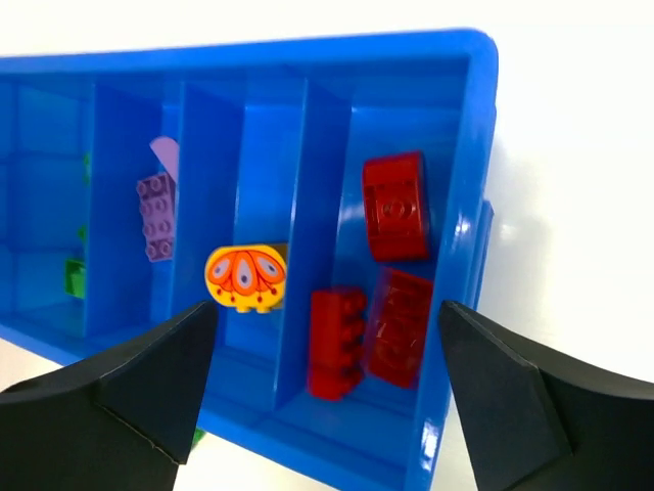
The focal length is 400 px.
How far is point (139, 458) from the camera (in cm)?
8.8
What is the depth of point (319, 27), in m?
0.261
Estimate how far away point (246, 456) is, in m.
0.308
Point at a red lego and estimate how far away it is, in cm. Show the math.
Position in the image: (393, 193)
Endpoints: (390, 157), (401, 259)
Span in pixels = √((401 − 390)² + (259 − 157)²) = 103 px
Actual span ≈ 5.7 cm
Depth = focal length × actual span / span in pixels = 400 × 5.7 / 103 = 22.1 cm
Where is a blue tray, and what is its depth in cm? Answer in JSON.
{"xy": [276, 123], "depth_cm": 27.3}
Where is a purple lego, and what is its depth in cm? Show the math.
Position in the image: (155, 189)
Endpoints: (154, 176), (165, 258)
Span in pixels = √((165 − 154)² + (258 − 176)²) = 83 px
Actual span ≈ 6.2 cm
Depth = focal length × actual span / span in pixels = 400 × 6.2 / 83 = 29.9 cm
